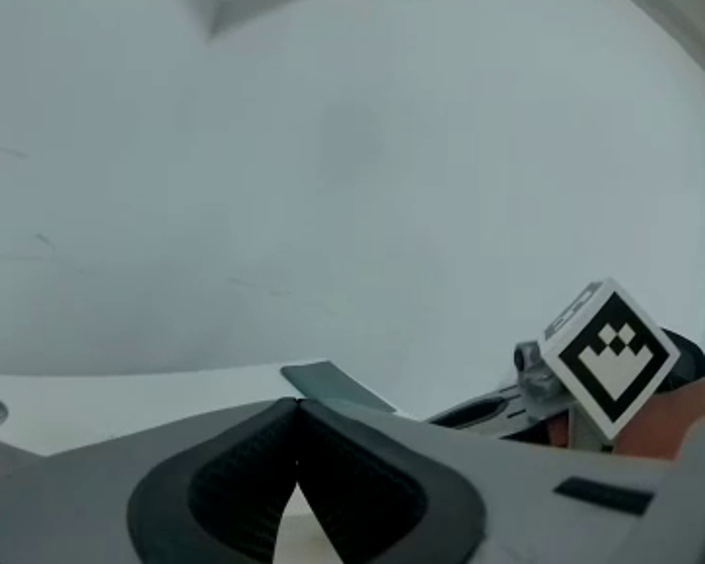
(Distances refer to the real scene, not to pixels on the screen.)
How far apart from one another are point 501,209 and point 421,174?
0.259 metres

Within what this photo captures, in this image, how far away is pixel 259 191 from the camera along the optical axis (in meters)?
0.740

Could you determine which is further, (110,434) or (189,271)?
(189,271)

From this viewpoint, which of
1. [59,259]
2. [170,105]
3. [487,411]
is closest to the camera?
[487,411]

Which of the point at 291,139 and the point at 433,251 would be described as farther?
the point at 433,251

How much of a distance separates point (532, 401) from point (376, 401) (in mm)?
469

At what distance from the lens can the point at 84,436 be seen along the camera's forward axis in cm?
25.4

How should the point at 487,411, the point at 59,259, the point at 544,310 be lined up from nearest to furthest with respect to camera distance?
the point at 487,411, the point at 59,259, the point at 544,310

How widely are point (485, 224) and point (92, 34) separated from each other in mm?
1018

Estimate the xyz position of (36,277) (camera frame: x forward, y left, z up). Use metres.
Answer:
(0.340, 0.553, -0.005)

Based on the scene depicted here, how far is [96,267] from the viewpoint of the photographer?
1.662 ft

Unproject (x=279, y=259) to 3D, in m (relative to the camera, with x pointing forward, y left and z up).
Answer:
(0.772, 0.195, 0.060)

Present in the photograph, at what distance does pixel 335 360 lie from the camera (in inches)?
32.64

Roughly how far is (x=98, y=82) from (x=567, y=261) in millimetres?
1302

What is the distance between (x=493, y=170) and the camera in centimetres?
79.9

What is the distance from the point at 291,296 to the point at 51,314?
0.573m

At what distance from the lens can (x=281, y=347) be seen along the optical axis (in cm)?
80.6

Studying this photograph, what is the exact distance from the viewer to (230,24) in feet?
2.133

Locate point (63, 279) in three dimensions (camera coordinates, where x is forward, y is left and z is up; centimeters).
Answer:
(41.1, 56.3, -0.7)

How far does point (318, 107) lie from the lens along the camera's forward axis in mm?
722

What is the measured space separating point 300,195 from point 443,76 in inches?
21.67

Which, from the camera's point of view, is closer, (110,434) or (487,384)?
(110,434)

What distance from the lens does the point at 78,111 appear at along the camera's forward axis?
0.329 metres
